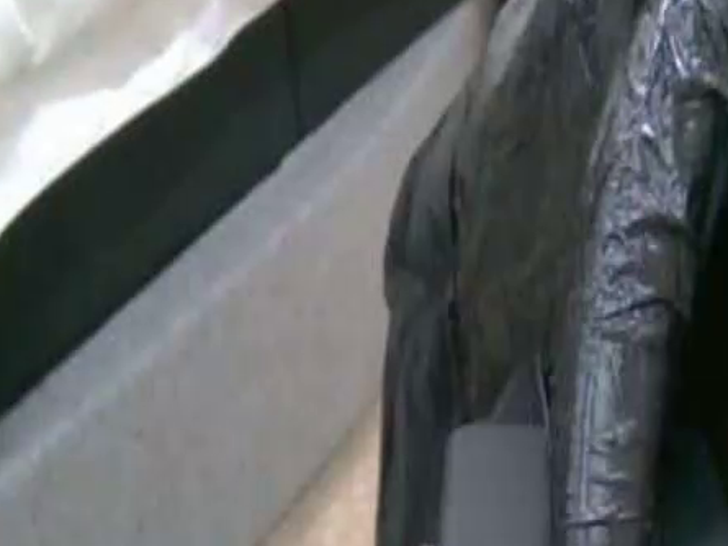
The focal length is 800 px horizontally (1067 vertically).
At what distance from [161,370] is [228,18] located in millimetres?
154

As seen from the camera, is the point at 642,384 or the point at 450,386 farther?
the point at 450,386

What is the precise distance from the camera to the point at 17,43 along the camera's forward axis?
0.35 metres

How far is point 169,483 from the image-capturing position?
1.652 ft

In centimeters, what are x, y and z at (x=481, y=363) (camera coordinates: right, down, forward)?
(2.2, 1.3, 14.7)

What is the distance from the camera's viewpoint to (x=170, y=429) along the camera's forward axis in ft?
1.64

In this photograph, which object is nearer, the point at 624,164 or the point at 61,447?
the point at 624,164

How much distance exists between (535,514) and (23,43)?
305 millimetres

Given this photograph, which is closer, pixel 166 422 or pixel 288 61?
pixel 166 422

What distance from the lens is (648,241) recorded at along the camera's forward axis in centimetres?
9.4

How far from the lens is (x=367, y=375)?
69.6 centimetres

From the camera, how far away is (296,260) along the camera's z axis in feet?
1.92

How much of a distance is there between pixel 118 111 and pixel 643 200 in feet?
1.19

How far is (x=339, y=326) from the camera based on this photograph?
0.65 m

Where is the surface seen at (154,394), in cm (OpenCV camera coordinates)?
(-11.9, 5.4, 48.3)

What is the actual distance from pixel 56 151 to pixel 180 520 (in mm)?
203

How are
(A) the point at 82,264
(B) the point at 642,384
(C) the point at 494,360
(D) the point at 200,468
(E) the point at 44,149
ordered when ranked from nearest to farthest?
1. (B) the point at 642,384
2. (C) the point at 494,360
3. (E) the point at 44,149
4. (A) the point at 82,264
5. (D) the point at 200,468

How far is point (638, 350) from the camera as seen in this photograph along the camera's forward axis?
0.301 feet

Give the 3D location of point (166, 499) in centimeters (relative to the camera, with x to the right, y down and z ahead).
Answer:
(-11.9, 10.4, 50.3)

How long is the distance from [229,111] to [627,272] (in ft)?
1.55

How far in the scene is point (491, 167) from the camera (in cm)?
14.5

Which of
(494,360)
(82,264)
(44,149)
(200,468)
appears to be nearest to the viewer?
(494,360)

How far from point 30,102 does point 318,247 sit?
262 mm
